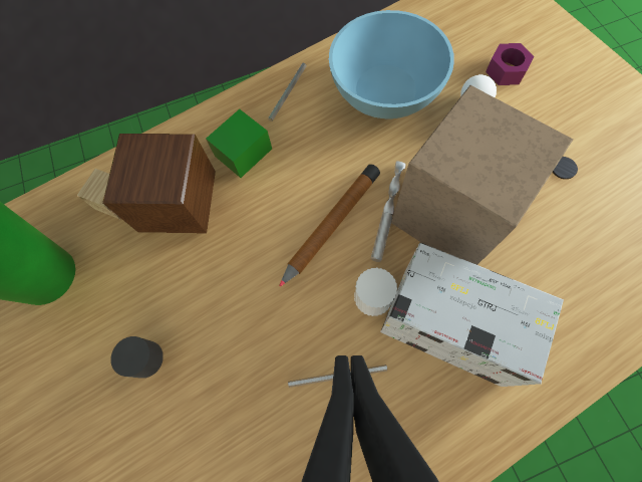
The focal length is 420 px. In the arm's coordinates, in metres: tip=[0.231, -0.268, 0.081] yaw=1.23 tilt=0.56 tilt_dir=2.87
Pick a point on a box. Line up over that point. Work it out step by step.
Box: at (473, 318)
Going straight down, the gripper lands at: (344, 387)
Error right in the image: about 0.076 m
Error up in the image: about 0.036 m
Image right, in the arm's axes = (cos(yaw), sin(yaw)) = (cos(1.23), sin(1.23)) = (0.334, 0.942)
Image up, in the arm's axes = (-sin(yaw), cos(yaw)) = (-0.942, 0.334)
Move = error right * image right + error up * image up = 0.076 * (0.334, 0.942) + 0.036 * (-0.942, 0.334) = (-0.009, 0.084) m
Goal = tip + move = (0.231, -0.268) + (-0.009, 0.084) = (0.222, -0.184) m
Length of the move = sqrt((-0.009)^2 + 0.084^2) = 0.084 m
Lined up to begin with (within 0.02 m)? 0.084 >= 0.02, so no
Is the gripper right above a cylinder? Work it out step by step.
Cylinder: at (136, 357)
Going straight down, the gripper lands at: (344, 387)
Error right in the image: about -0.141 m
Error up in the image: about 0.020 m
Image right, in the arm's axes = (cos(yaw), sin(yaw)) = (cos(1.23), sin(1.23)) = (0.334, 0.942)
Image up, in the arm's axes = (-sin(yaw), cos(yaw)) = (-0.942, 0.334)
Move = error right * image right + error up * image up = -0.141 * (0.334, 0.942) + 0.020 * (-0.942, 0.334) = (-0.066, -0.126) m
Goal = tip + move = (0.231, -0.268) + (-0.066, -0.126) = (0.165, -0.394) m
Length of the move = sqrt((-0.066)^2 + (-0.126)^2) = 0.142 m
Lined up (within 0.02 m)? 0.142 >= 0.02, so no
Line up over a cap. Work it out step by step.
Cap: at (375, 291)
Going straight down, the gripper lands at: (344, 387)
Error right in the image: about 0.023 m
Error up in the image: about 0.061 m
Image right, in the arm's axes = (cos(yaw), sin(yaw)) = (cos(1.23), sin(1.23)) = (0.334, 0.942)
Image up, in the arm's axes = (-sin(yaw), cos(yaw)) = (-0.942, 0.334)
Move = error right * image right + error up * image up = 0.023 * (0.334, 0.942) + 0.061 * (-0.942, 0.334) = (-0.050, 0.042) m
Goal = tip + move = (0.231, -0.268) + (-0.050, 0.042) = (0.181, -0.226) m
Length of the move = sqrt((-0.050)^2 + 0.042^2) = 0.065 m
Lined up to begin with (within 0.02 m)? 0.065 >= 0.02, so no
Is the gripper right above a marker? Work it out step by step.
Marker: at (330, 223)
Going straight down, the gripper lands at: (344, 387)
Error right in the image: about -0.008 m
Error up in the image: about 0.120 m
Image right, in the arm's axes = (cos(yaw), sin(yaw)) = (cos(1.23), sin(1.23)) = (0.334, 0.942)
Image up, in the arm's axes = (-sin(yaw), cos(yaw)) = (-0.942, 0.334)
Move = error right * image right + error up * image up = -0.008 * (0.334, 0.942) + 0.120 * (-0.942, 0.334) = (-0.116, 0.033) m
Goal = tip + move = (0.231, -0.268) + (-0.116, 0.033) = (0.115, -0.235) m
Length of the move = sqrt((-0.116)^2 + 0.033^2) = 0.121 m
Lined up (within 0.02 m)? 0.121 >= 0.02, so no
